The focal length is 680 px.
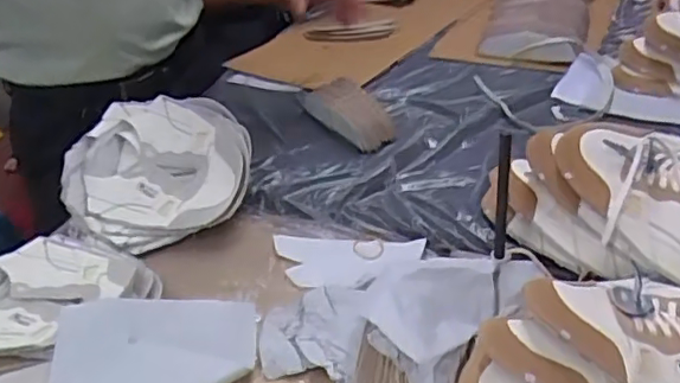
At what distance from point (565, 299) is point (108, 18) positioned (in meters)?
0.726

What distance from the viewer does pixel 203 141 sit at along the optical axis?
90.2 centimetres

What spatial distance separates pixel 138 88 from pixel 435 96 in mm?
452

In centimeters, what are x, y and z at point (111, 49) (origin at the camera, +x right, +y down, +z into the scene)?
(-32.4, -20.2, 97.4)

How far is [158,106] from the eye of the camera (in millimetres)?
953

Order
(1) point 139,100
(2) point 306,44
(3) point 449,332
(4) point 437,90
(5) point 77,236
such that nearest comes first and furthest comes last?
(3) point 449,332 → (5) point 77,236 → (1) point 139,100 → (4) point 437,90 → (2) point 306,44

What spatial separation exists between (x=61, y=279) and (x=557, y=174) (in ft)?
1.922

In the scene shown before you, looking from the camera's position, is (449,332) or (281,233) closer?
(449,332)

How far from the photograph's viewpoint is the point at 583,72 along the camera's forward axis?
1.075 metres

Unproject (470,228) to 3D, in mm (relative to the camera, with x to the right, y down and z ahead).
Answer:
(154, 43, 798)

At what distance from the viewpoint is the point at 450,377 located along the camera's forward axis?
1.948 ft

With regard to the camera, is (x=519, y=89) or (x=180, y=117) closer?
(x=180, y=117)

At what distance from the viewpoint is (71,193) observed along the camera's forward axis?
0.904 m

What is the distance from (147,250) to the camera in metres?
0.857

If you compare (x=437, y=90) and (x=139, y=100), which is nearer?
(x=139, y=100)

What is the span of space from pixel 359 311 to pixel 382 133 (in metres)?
0.362

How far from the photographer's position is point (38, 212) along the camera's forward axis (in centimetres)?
111.2

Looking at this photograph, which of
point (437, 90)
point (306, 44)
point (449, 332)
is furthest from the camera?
point (306, 44)

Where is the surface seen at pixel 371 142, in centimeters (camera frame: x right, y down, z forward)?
(4.5, -6.9, 96.9)

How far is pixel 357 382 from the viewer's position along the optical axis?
61.6 centimetres

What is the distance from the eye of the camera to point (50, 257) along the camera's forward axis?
0.854 m

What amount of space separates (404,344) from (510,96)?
1.843ft

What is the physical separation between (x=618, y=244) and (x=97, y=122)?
72.1cm
